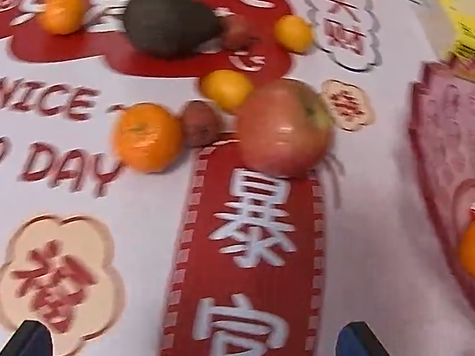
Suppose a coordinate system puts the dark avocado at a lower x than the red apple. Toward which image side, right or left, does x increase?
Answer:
right
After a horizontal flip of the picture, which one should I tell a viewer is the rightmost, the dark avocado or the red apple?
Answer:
the dark avocado
